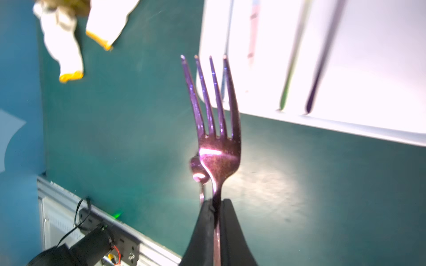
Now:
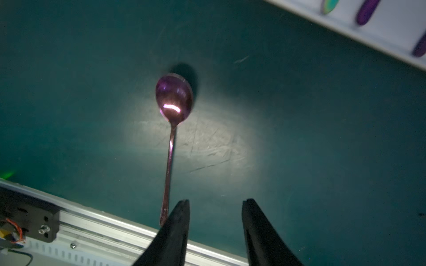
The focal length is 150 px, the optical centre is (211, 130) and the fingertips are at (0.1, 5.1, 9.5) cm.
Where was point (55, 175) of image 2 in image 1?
[139, 217]
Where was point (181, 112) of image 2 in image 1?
[205, 177]
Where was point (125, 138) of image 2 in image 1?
[176, 192]
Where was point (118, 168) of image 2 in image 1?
[172, 213]
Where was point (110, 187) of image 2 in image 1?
[167, 227]
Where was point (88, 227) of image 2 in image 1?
[154, 259]
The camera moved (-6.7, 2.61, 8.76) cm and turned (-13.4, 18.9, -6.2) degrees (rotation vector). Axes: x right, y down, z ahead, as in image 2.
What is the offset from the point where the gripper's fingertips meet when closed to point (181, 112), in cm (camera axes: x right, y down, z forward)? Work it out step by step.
Same point in image 1: (205, 177)
Lens distortion: small
With the camera's turn undone = (205, 177) rotated by (13.4, -18.9, 6.2) degrees = (151, 139)
Parallax in x = 151 − 181 = -30 px
Pixels from centre = 151 − 211 = -60 px
Depth = (focal length × move right − pixels from centre × move ahead) / parallax = (150 × (-6.7) − (-60) × 8.76) / (-30) = (-1005 − (-525.6)) / (-30) = -479.4 / (-30) = 16.0 cm
Right of the camera = (x − centre x) × depth / focal length = (181 − 211) × 16.0 / 150 = -3.2 cm
Down from the camera = (y − centre y) × depth / focal length = (112 − 130) × 16.0 / 150 = -1.9 cm
Offset = (right, down, depth) − fingertips = (-3.2, -1.9, 16.0) − (0.1, 5.1, 9.5) = (-3.3, -7.0, 6.5) cm
Between the fingers? no
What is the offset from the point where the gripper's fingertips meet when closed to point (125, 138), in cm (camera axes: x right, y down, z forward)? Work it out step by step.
Same point in image 1: (176, 192)
Lens distortion: small, but non-square pixels can throw off triangulation
Depth ≈ 18.3 cm
Right of the camera = (x − centre x) × depth / focal length = (125 − 211) × 18.3 / 150 = -10.5 cm
Down from the camera = (y − centre y) × depth / focal length = (138 − 130) × 18.3 / 150 = 1.0 cm
Offset = (right, down, depth) − fingertips = (-10.5, 1.0, 18.3) − (0.1, 5.1, 9.5) = (-10.6, -4.1, 8.8) cm
Between the fingers? no
